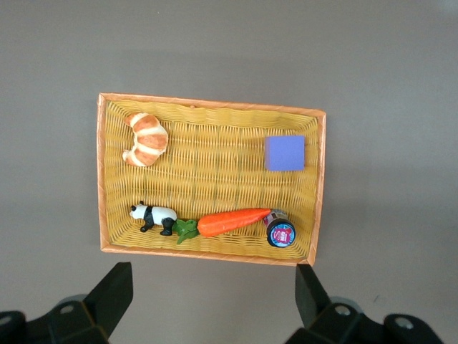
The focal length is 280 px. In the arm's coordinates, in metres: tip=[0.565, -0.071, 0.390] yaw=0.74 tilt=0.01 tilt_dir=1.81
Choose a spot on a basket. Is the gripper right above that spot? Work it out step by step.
Basket: pixel (210, 171)
Spot straight below the gripper: (225, 190)
Gap right in the image ~ -0.029 m
Gap up in the image ~ 0.038 m
Image right, in the arm's axes = (cos(yaw), sin(yaw)) = (cos(0.74), sin(0.74)) = (0.738, 0.674)
Image up, in the arm's axes = (-sin(yaw), cos(yaw)) = (-0.674, 0.738)
Move = gap right * image right + gap up * image up = -0.029 * (0.738, 0.674) + 0.038 * (-0.674, 0.738) = (-0.047, 0.008) m
Goal = tip + move = (0.565, -0.071) + (-0.047, 0.008) = (0.518, -0.063) m
Length of the move = sqrt((-0.047)**2 + 0.008**2) = 0.048 m
Lined up (within 0.02 m)? 0.048 >= 0.02, so no
